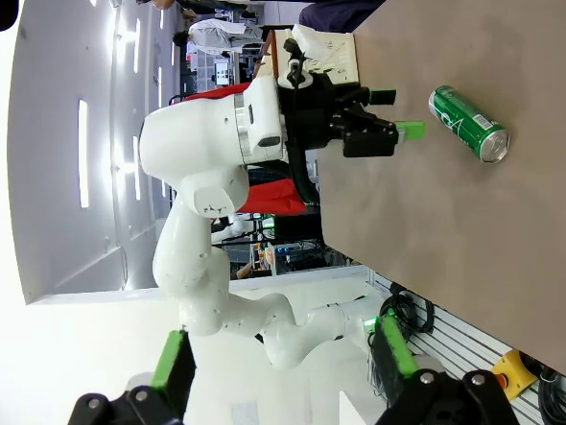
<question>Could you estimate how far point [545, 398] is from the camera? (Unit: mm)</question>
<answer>Approximately 381 millimeters.</answer>
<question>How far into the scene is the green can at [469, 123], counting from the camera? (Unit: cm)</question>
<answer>Approximately 38.0 centimeters.</answer>
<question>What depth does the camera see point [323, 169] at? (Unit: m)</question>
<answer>Approximately 1.111 meters.</answer>
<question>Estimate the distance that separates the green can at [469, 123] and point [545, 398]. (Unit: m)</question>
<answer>Approximately 0.454 meters.</answer>
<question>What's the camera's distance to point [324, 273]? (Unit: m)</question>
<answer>Approximately 2.259 meters.</answer>
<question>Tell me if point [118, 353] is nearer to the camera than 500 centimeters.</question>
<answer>Yes.</answer>
